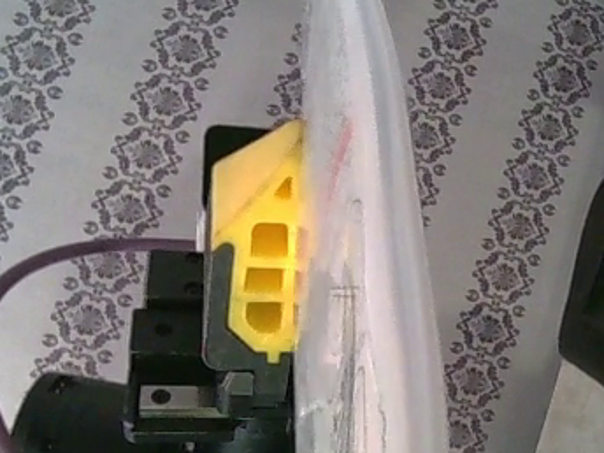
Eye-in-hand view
**Question:** Which one is more distant from the lens: the spot at pixel (459, 439) or the spot at pixel (4, 452)?
**Answer:** The spot at pixel (459, 439)

**Question:** Estimate the distance between the camera and the spot at pixel (79, 44). Use meters.
**Answer:** Roughly 0.749 m

**Question:** Which object has the greater depth, the spot at pixel (267, 69) or the spot at pixel (571, 348)?
**Answer:** The spot at pixel (267, 69)

**Question:** Tell me the distance from the camera to the spot at pixel (427, 28). Use meters.
**Answer:** Roughly 0.779 m

**Question:** Report the depth value at the spot at pixel (466, 60). Use meters.
**Answer:** Roughly 0.777 m

